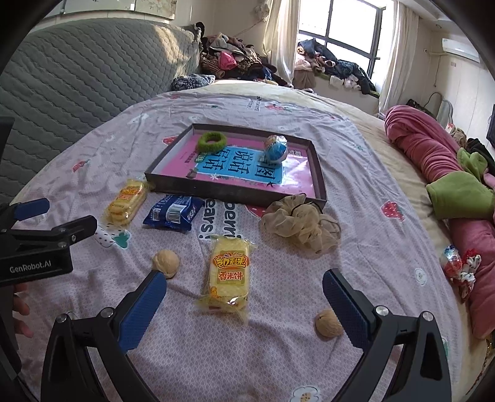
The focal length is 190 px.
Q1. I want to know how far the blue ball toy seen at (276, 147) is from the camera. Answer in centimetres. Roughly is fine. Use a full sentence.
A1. The blue ball toy seen at (276, 147) has a depth from the camera of 34 cm.

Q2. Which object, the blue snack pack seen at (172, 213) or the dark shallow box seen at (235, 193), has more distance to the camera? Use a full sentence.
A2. From the camera's viewpoint, the farther of the blue snack pack seen at (172, 213) and the dark shallow box seen at (235, 193) is the dark shallow box.

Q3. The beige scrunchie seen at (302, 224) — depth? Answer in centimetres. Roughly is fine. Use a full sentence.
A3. Seen from the camera, the beige scrunchie seen at (302, 224) lies at a depth of 21 cm.

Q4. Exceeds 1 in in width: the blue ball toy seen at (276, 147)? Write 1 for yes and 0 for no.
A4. 1

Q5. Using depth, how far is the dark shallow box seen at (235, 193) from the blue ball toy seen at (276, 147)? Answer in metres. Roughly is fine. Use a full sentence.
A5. The vector from the dark shallow box seen at (235, 193) to the blue ball toy seen at (276, 147) has a length of 0.13 m.

